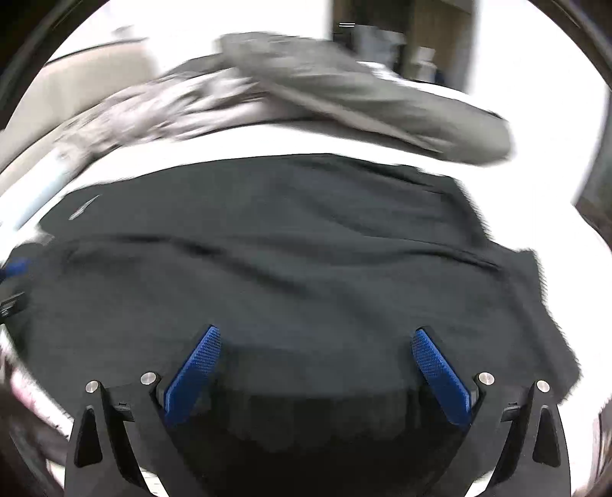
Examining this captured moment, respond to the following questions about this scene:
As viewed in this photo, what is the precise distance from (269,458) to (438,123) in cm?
55.9

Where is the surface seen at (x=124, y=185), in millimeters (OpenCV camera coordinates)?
(-310, -124, 279)

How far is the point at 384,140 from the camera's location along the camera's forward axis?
1.494ft

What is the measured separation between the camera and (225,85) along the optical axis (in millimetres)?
480

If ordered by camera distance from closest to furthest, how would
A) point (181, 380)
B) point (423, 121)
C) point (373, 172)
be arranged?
point (181, 380) → point (373, 172) → point (423, 121)

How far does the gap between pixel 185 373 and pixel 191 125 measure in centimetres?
67.2

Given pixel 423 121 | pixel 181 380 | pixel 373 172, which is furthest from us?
pixel 423 121

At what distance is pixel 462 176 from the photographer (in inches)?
13.84

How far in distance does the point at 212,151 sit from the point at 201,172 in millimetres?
166

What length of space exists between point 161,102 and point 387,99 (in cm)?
66.3

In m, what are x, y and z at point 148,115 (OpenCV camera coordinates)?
(-0.521, -0.462, 0.501)

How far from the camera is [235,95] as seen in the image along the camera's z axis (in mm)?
490

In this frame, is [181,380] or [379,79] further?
[379,79]

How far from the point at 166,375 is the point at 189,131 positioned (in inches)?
26.50

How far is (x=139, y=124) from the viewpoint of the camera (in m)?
0.515

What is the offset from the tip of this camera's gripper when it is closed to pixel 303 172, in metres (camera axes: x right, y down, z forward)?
(-0.011, -0.142, 0.140)

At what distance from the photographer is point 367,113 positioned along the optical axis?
39.3 cm

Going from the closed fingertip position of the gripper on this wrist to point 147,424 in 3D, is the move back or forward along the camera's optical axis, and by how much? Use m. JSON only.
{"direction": "back", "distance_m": 0.088}

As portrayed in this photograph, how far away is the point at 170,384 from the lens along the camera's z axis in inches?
2.40

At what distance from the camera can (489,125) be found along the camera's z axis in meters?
0.401

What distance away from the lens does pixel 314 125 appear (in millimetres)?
528

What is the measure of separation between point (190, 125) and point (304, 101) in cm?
33.8

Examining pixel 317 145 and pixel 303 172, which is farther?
pixel 317 145

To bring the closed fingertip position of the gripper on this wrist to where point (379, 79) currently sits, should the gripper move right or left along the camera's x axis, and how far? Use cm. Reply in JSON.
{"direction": "right", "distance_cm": 13.4}

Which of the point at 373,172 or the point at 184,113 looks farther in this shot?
the point at 184,113

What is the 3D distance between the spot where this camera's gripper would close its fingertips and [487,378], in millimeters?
94

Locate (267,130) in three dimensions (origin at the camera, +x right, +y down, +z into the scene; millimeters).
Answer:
(-108, -316, 503)
